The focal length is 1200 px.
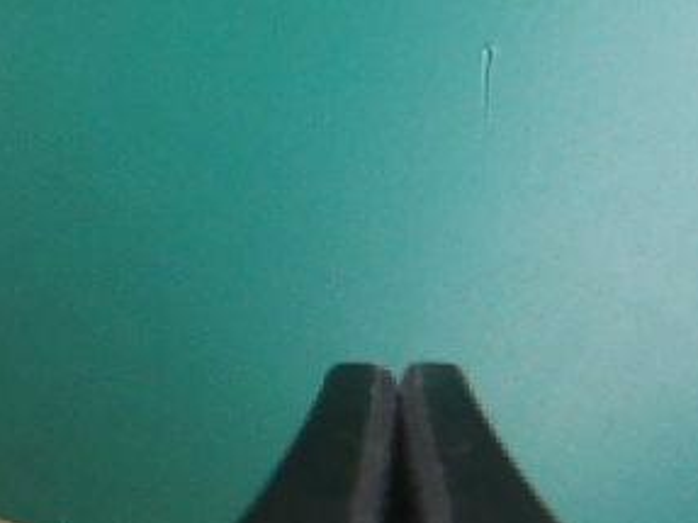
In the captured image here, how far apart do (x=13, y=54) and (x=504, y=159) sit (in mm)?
146

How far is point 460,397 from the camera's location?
112 mm

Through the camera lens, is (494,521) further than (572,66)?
No

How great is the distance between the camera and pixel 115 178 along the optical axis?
326 millimetres

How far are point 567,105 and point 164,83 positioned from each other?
11.0 centimetres

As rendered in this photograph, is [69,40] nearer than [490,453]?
No

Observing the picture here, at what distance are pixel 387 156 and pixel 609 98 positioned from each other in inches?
2.25

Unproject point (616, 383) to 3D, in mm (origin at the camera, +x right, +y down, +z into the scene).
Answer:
(61, 28, 279)

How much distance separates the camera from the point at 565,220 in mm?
288

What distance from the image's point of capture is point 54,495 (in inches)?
12.47

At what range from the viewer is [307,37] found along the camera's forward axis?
0.32 m

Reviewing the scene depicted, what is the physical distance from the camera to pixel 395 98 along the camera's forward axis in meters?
0.30

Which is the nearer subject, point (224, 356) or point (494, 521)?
point (494, 521)

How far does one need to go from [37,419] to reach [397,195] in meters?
0.11

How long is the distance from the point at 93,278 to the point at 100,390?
29 millimetres

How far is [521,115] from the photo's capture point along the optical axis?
0.29 meters

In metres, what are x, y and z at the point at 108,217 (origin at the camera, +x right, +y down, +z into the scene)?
(-0.065, -0.012, 0.325)

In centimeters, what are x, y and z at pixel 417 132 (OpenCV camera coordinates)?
(1.7, -3.3, 30.2)

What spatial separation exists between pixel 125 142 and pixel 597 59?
0.13 m

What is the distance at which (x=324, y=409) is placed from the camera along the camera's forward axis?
0.11 meters

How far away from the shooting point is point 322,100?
1.022ft
